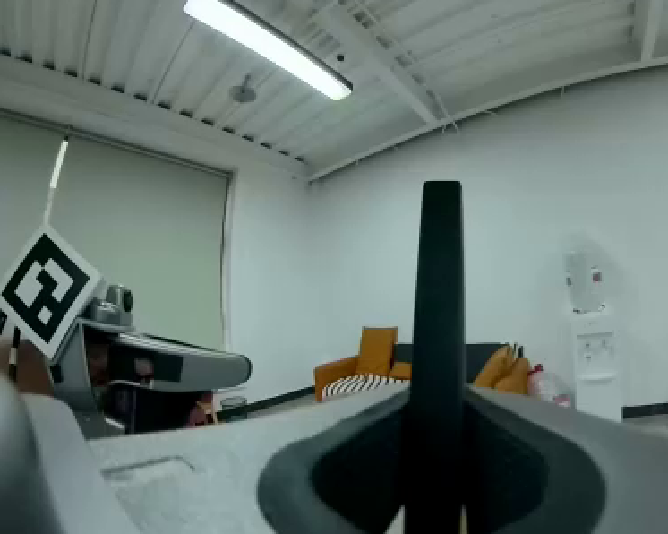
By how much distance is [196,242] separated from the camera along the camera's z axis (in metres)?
2.96

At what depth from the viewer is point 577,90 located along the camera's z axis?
4.543 ft

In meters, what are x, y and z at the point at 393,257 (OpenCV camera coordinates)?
(0.593, -0.099, 2.749)

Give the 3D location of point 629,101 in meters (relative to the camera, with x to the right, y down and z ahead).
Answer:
(2.196, -1.355, 1.057)

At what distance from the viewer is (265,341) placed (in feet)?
10.49

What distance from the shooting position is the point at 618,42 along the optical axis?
0.91 m

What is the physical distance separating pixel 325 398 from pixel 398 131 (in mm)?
2652

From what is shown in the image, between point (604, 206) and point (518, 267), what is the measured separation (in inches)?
33.10

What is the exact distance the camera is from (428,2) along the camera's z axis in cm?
125.9

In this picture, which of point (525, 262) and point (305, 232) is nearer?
point (525, 262)

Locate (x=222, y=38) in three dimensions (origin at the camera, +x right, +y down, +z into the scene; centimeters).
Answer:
(-94.9, -161.0, 170.2)

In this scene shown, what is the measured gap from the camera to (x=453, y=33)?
144.5cm

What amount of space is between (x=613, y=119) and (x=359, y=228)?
275.4cm

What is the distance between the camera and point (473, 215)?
83.07 inches

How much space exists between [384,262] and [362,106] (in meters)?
1.59

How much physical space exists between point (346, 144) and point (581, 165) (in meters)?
2.54

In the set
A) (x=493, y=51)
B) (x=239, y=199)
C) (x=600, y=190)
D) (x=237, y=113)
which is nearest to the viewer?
(x=600, y=190)

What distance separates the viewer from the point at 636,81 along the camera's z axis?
3.212 ft

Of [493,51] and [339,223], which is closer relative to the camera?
[493,51]

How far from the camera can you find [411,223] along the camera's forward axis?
2.61 meters

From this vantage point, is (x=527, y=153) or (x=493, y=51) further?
(x=527, y=153)

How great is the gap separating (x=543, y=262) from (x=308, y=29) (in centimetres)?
247.0

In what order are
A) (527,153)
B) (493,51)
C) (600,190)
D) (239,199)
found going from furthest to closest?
(239,199) > (527,153) > (493,51) > (600,190)
